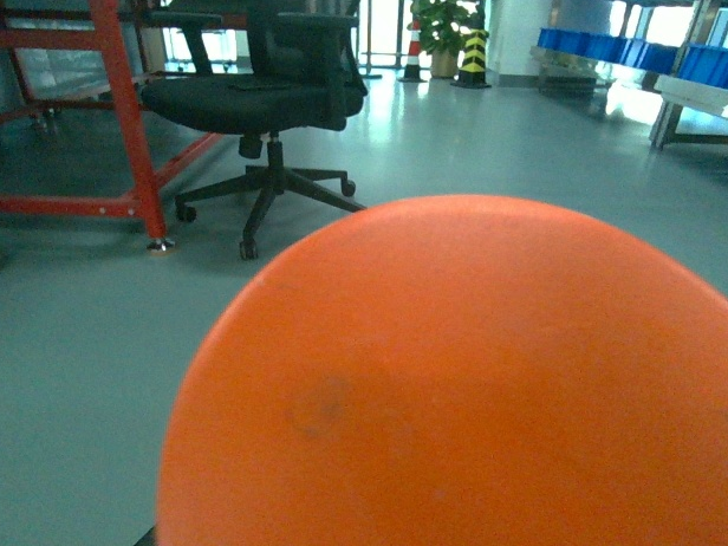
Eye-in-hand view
From the camera's viewpoint, the closer of pixel column 683, row 69 and pixel column 340, row 274 is pixel column 340, row 274.
The image puts pixel column 428, row 202 at a depth of 10.1 centimetres.
Behind pixel column 259, row 408, at a greater camera distance, sits pixel column 468, row 214, by 2.0 centimetres.
In this image, the depth of the capacitor at column 466, row 391 is roughly 7.4 centimetres.
